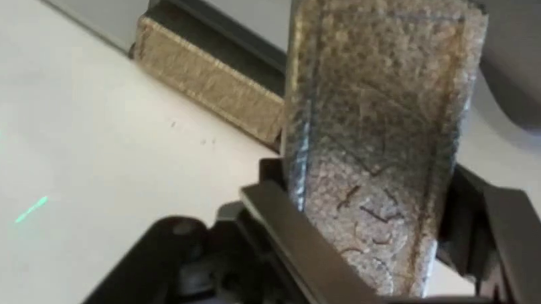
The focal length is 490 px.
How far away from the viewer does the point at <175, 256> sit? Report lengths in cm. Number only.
10.5
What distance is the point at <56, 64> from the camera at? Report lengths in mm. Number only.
364
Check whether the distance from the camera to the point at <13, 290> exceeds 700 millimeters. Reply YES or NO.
NO
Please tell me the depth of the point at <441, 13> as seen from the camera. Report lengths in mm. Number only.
125
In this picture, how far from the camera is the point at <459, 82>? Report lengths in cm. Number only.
13.2
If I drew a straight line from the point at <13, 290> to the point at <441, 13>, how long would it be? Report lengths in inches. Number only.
10.1
